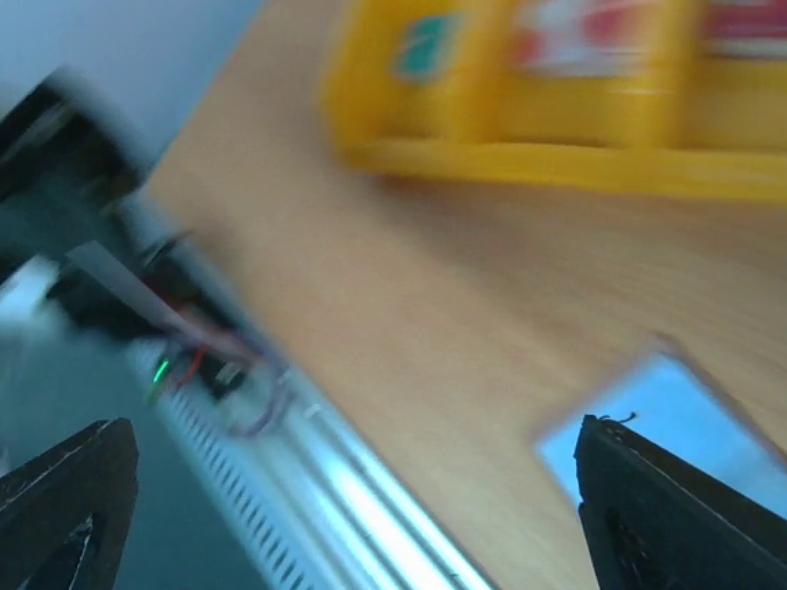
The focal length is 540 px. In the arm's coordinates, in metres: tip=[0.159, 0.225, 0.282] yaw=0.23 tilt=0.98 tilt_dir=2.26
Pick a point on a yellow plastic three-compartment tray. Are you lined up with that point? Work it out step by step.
Yellow plastic three-compartment tray: pixel (693, 123)
Going straight down, the gripper lands at: (625, 468)
Offset right in the image ≈ 0.076 m
Offset up in the image ≈ 0.202 m
Image right, in the arm's axes = (cos(yaw), sin(yaw)) = (cos(0.23), sin(0.23)) = (0.974, 0.228)
Image up, in the arm's axes = (-sin(yaw), cos(yaw)) = (-0.228, 0.974)
Move = offset right × image right + offset up × image up = 0.076 × (0.974, 0.228) + 0.202 × (-0.228, 0.974) = (0.028, 0.214) m
Goal = tip + move = (0.159, 0.225) + (0.028, 0.214) = (0.187, 0.439) m
Length of the move = √(0.028² + 0.214²) = 0.216 m
Lined up (within 0.02 m)? 0.216 ≥ 0.02, so no
